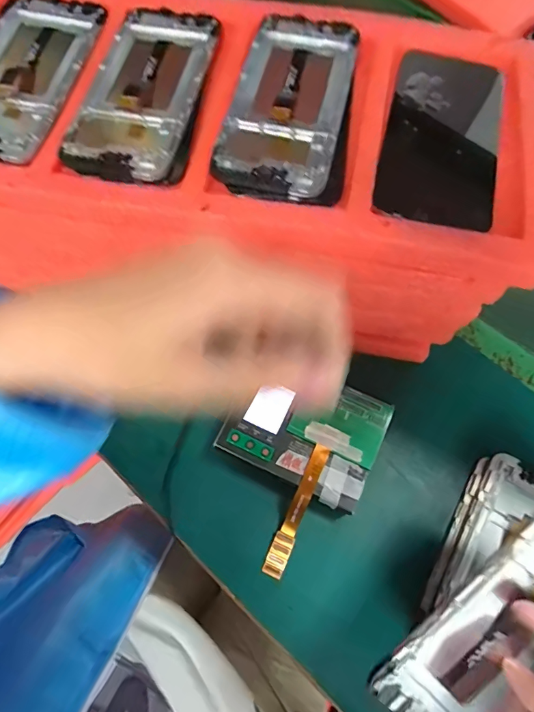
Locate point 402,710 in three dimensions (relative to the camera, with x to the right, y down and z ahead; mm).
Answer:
(76, 199, 234)

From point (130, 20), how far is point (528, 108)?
0.978ft

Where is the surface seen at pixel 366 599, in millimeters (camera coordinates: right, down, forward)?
(80, 195, 334)

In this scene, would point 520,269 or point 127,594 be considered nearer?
point 520,269

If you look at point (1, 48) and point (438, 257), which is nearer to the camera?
point (438, 257)

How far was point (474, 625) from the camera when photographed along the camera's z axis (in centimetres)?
23.9

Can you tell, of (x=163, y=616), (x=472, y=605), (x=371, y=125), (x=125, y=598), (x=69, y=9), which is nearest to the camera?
(x=472, y=605)

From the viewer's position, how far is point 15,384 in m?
0.163

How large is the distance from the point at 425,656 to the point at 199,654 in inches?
11.22

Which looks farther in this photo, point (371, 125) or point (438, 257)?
point (371, 125)

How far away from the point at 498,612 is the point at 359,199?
0.838 ft

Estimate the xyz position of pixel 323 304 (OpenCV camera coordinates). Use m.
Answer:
(0.022, -0.020, 0.162)

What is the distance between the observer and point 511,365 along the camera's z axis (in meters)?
0.401

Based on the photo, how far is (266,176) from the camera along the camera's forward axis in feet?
0.858

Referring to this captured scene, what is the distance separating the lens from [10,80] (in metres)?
0.292

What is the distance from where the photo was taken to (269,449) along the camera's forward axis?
343mm

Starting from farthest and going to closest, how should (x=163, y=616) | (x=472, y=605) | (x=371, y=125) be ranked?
(x=163, y=616), (x=371, y=125), (x=472, y=605)

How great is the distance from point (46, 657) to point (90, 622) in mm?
46

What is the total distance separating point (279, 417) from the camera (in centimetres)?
35.5

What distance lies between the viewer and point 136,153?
0.880 ft

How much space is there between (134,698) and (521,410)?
40.5 cm

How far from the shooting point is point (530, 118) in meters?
0.287

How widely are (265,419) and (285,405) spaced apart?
0.066 ft
